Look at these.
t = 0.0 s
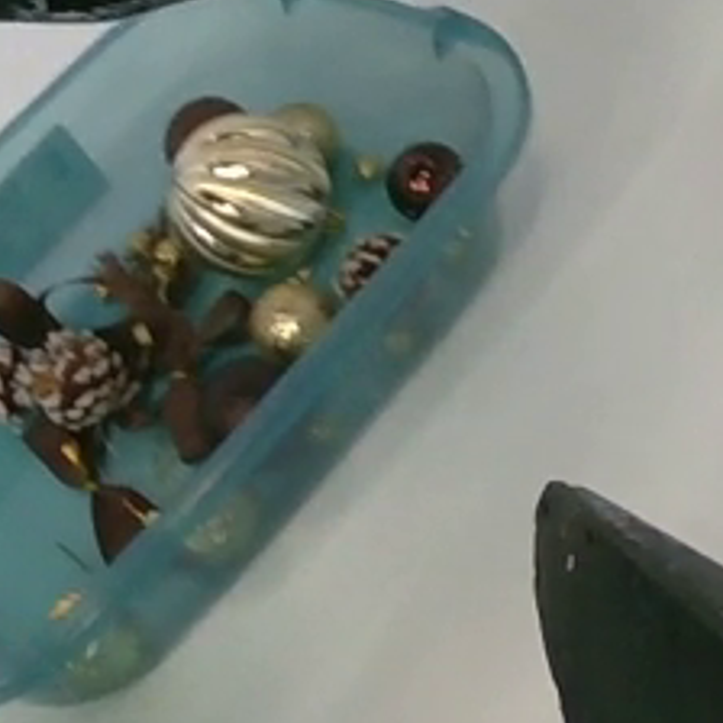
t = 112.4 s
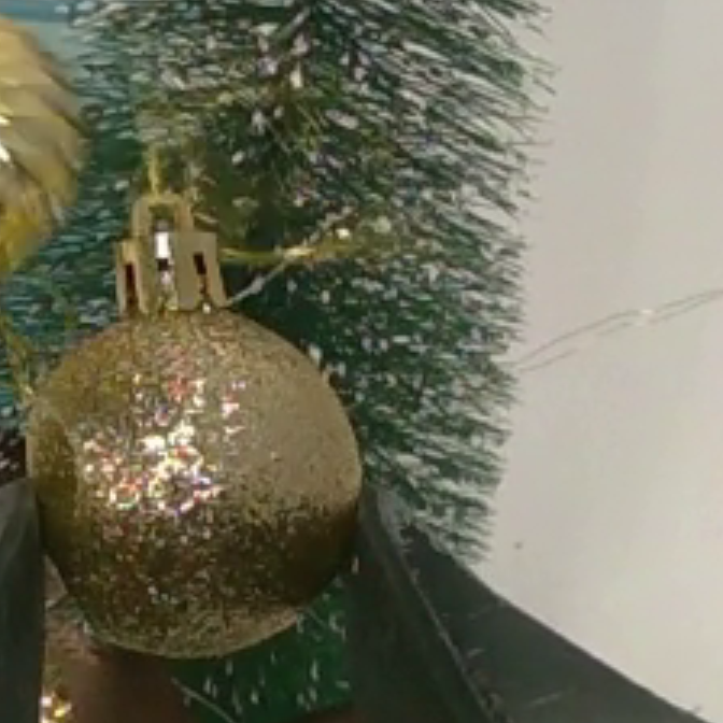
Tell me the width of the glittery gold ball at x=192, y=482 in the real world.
3.3 centimetres or so.
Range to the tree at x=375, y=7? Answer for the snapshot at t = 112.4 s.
18.2 centimetres, roughly.
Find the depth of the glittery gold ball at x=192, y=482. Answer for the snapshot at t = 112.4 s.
The depth is 12.3 centimetres.
